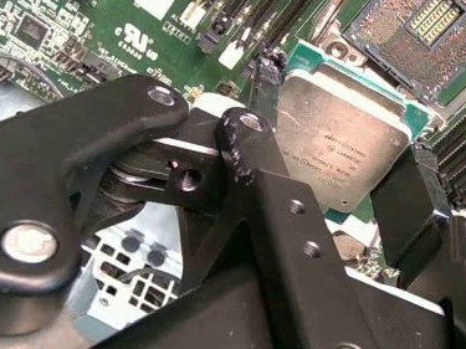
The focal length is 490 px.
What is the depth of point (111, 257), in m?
0.273
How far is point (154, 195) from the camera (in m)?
0.111
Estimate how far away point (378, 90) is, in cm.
14.9
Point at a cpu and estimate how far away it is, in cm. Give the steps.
Position in the image: (336, 126)
Edge pixels: (279, 97), (390, 167)
Size in pixels = sqrt((390 - 279)**2 + (167 - 97)**2) = 131 px
Actual size ~ 4.0 cm
Depth = focal length * actual size / size in pixels = 490 * 4.0 / 131 = 15.0 cm
